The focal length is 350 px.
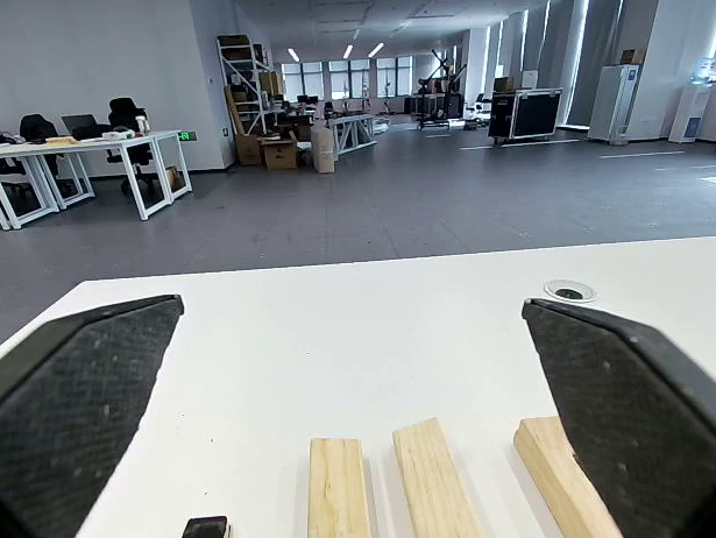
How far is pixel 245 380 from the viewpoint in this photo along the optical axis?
338 millimetres

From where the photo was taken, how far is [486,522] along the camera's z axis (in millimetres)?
209

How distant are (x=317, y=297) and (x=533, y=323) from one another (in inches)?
15.58

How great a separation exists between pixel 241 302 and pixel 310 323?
4.55 inches

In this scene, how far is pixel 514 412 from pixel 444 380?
6.4cm

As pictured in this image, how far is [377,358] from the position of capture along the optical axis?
1.169 feet

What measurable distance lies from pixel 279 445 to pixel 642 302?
0.442 meters

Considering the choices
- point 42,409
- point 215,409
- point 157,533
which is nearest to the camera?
point 42,409

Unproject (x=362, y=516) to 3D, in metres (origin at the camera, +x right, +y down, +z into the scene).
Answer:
(0.003, 0.145, 0.198)

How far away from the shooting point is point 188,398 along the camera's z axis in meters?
0.320

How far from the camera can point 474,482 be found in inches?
9.13

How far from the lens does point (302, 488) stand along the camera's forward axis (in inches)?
9.29

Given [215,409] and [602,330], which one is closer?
[602,330]

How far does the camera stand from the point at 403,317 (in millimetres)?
421

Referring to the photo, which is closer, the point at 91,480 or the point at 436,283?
the point at 91,480

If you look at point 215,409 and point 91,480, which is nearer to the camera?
point 91,480

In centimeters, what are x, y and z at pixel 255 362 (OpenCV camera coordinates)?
(-10.6, 9.7, 36.0)

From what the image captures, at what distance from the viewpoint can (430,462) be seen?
0.744 feet

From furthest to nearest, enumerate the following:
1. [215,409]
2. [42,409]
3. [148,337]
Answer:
1. [215,409]
2. [148,337]
3. [42,409]

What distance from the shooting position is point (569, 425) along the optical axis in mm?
74

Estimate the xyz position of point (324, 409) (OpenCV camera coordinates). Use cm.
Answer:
(-2.9, 12.2, 29.8)

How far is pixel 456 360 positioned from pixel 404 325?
0.079 metres

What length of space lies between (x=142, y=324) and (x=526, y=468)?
264mm
